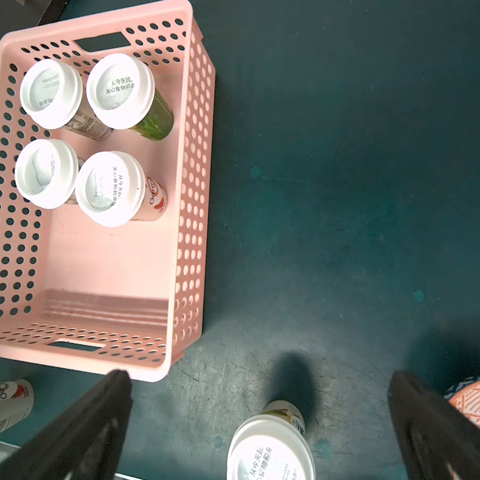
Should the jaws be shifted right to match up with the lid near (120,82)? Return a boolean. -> false
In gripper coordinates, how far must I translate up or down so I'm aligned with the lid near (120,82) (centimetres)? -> The up/down offset of the lid near (120,82) from the tool axis, in the end effector's frame, is 9.5 cm up.
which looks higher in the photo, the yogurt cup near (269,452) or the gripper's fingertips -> In the photo, the gripper's fingertips appear higher than the yogurt cup near (269,452).
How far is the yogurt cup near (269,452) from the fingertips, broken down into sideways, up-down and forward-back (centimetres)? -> Move the gripper 1.0 cm to the right, 14.7 cm down and 5.4 cm forward.
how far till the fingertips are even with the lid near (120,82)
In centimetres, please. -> Estimated 26.6 cm.
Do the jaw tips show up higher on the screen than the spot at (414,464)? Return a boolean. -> True.
